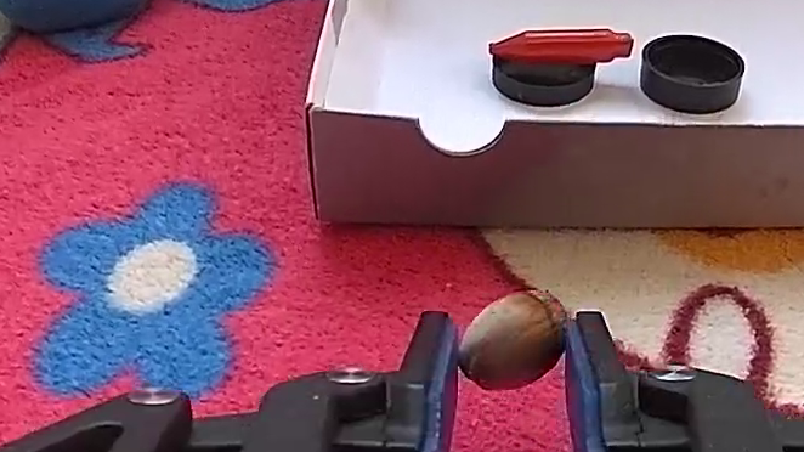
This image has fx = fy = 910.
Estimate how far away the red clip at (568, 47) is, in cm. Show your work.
Actual size ≈ 4.7 cm
Opposite edges: (490, 47), (633, 47)
Size in the image = 633 - 490 = 143 px
Depth = focal length * actual size / size in the image = 910 * 4.7 / 143 = 29.9 cm
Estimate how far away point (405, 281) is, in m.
0.221
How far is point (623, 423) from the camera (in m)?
0.103
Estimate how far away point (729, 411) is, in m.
0.095
